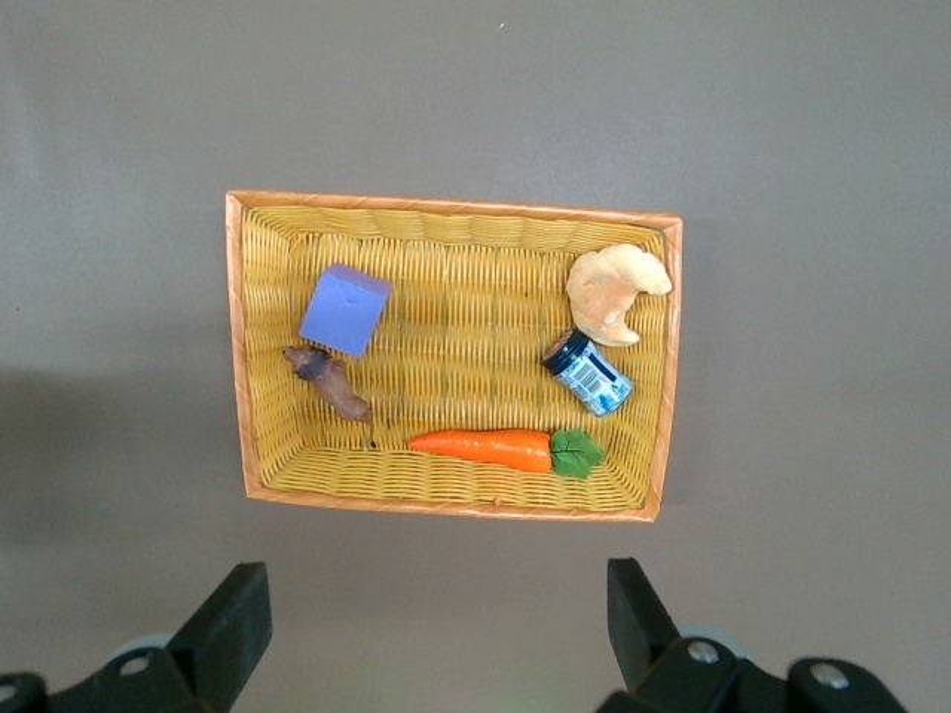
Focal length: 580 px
- Is the yellow basket at (239, 342) further left than the gripper is? Answer in JSON.
- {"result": true}
- 6 inches forward along the gripper axis — would that still leave it short of the yellow basket at (239, 342)? Answer in JSON.
- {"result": true}
- Relative to the claw's center line in the wrist camera, how far up or down is the yellow basket at (239, 342), in inches? Answer in JSON. Positive means down.
- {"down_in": -1.3}
